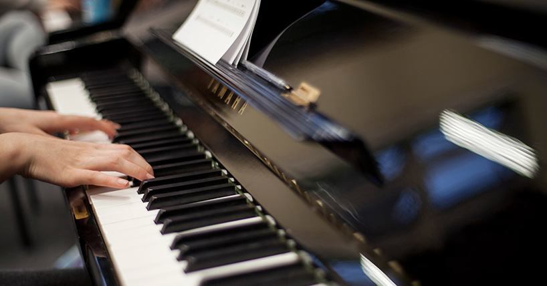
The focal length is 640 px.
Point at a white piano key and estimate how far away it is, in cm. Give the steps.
Position in the image: (250, 265)
Opposite edges: (196, 273), (299, 257)
Apparent size = sqrt((299 - 196)^2 + (273 - 257)^2) = 104 px
Physical size ≈ 8.6 cm
Depth = focal length * physical size / apparent size = 640 * 8.6 / 104 = 52.9 cm
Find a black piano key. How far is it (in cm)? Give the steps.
Position in the image: (235, 253)
Opposite edges: (188, 262), (285, 244)
Apparent size = sqrt((285 - 188)^2 + (262 - 244)^2) = 99 px
Physical size ≈ 8.2 cm
Depth = focal length * physical size / apparent size = 640 * 8.2 / 99 = 53.0 cm
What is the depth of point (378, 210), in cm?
51.0
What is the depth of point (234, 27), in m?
0.769
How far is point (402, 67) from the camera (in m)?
0.546
